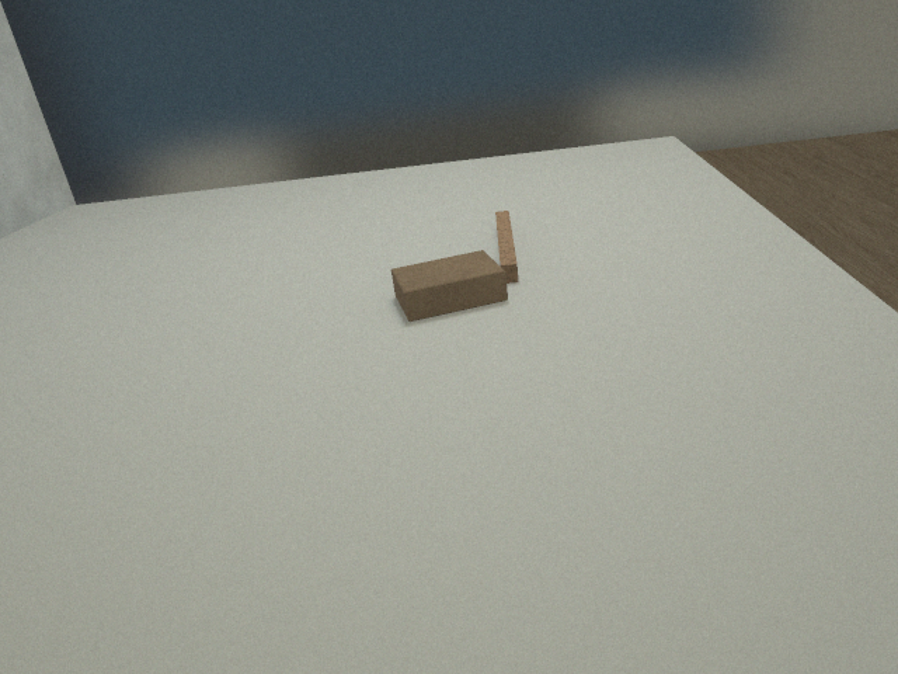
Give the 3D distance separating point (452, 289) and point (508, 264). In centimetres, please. Around 6 cm
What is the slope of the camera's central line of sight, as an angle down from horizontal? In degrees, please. Around 26 degrees
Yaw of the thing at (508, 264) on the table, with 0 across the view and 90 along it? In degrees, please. Around 88 degrees
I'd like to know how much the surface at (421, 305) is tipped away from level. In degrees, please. Around 90 degrees
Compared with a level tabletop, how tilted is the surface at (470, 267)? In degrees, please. Around 0 degrees
